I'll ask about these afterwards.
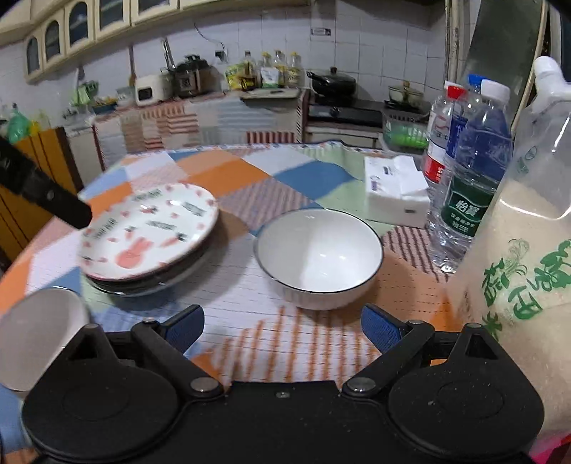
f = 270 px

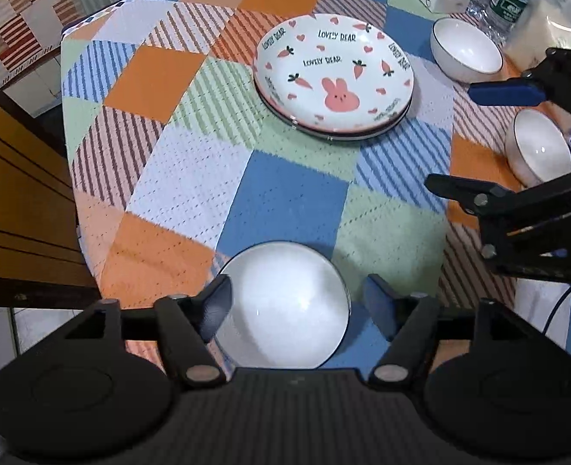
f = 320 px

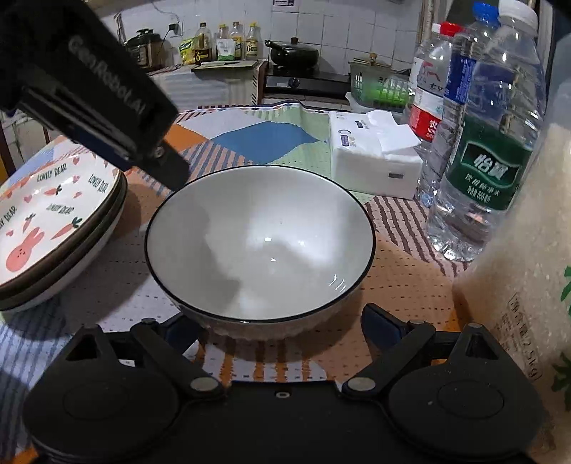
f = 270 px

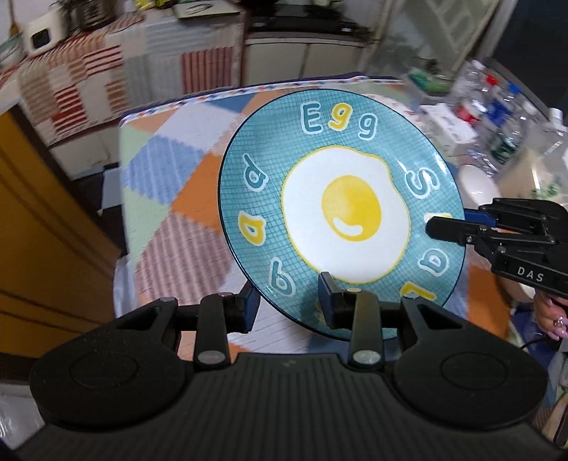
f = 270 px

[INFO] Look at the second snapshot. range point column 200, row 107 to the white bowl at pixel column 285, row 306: 0.262 m
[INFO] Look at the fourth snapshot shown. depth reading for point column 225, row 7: 0.896 m
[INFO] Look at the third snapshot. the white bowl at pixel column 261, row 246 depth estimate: 0.184 m
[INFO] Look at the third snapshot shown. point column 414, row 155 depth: 0.230 m
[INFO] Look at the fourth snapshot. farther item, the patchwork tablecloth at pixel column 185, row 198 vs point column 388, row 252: The patchwork tablecloth at pixel column 185, row 198
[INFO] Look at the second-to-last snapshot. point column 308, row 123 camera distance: 0.415 m
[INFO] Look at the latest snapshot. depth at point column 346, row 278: 0.164 m
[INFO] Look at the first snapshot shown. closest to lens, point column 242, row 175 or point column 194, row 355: Point column 194, row 355
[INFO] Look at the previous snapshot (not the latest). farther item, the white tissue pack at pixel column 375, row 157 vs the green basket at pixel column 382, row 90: The green basket
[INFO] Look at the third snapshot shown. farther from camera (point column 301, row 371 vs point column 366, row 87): Point column 366, row 87
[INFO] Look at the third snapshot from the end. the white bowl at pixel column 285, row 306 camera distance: 0.308 m
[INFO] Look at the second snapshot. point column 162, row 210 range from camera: 0.342 m
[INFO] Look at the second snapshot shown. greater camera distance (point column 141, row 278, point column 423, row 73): Point column 423, row 73
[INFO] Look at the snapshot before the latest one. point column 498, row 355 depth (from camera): 0.060 m
